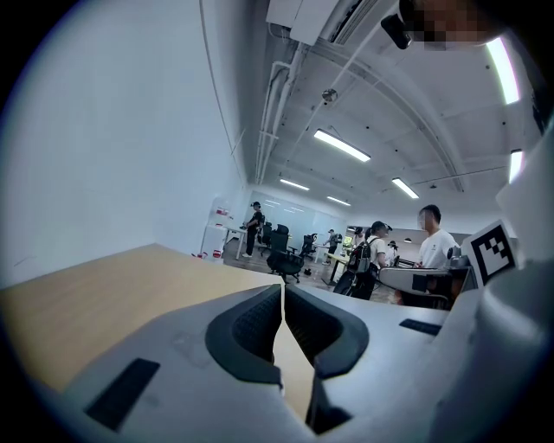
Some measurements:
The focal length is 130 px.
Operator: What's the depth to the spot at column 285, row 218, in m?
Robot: 4.588 m
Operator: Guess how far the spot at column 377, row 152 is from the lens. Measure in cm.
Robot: 255.2 cm
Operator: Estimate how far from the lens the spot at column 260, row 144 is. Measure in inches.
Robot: 95.5 in
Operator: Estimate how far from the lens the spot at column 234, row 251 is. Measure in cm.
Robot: 365.1 cm
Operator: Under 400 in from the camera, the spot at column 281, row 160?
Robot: Yes
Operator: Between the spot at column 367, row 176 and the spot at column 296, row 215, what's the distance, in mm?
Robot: 2805 mm
